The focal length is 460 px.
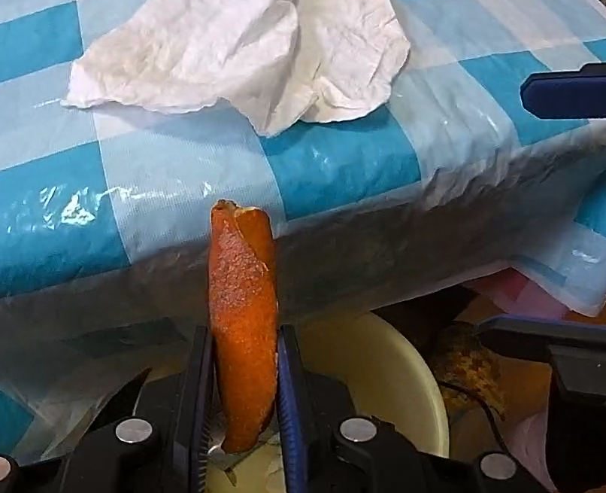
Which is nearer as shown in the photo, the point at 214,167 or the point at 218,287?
the point at 218,287

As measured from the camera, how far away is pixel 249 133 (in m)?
0.165

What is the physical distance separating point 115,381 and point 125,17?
0.209m

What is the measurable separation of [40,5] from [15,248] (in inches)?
5.87

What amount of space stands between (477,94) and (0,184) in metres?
0.202

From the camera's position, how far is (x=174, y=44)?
0.187m

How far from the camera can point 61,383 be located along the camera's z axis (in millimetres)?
228

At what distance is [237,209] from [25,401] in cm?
17.9

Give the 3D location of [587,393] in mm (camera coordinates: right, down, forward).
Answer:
(64, 32, 85)

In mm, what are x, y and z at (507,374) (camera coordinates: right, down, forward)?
(248, 152, 504)

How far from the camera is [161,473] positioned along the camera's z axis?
6.9 cm

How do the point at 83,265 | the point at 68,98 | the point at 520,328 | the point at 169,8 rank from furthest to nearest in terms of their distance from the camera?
the point at 169,8, the point at 68,98, the point at 83,265, the point at 520,328

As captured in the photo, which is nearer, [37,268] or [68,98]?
[37,268]

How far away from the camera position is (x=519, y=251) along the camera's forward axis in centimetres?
31.9

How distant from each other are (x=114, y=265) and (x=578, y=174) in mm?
243

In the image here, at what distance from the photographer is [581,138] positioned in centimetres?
19.7

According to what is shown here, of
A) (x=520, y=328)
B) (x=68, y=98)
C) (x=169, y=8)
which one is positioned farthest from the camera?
(x=169, y=8)

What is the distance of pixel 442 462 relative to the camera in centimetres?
7.7

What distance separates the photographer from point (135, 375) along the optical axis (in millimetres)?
270

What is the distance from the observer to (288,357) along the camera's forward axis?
0.344 ft

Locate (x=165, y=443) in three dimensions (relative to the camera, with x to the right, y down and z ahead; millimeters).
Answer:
(-24, 36, 76)

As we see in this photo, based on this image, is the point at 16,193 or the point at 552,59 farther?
the point at 552,59

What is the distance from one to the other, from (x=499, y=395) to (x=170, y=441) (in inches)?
19.03
